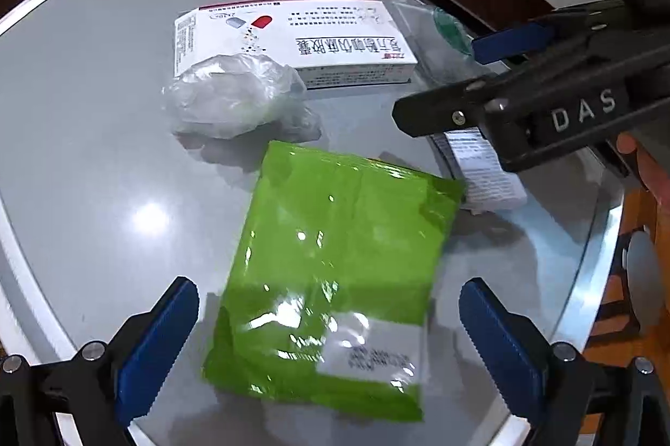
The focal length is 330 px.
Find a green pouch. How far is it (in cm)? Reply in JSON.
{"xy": [336, 275], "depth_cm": 12.3}
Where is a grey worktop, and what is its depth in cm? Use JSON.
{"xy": [76, 167], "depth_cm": 14.4}
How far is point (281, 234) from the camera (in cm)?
13.2
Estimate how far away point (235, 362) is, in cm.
11.3
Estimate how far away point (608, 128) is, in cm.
6.8
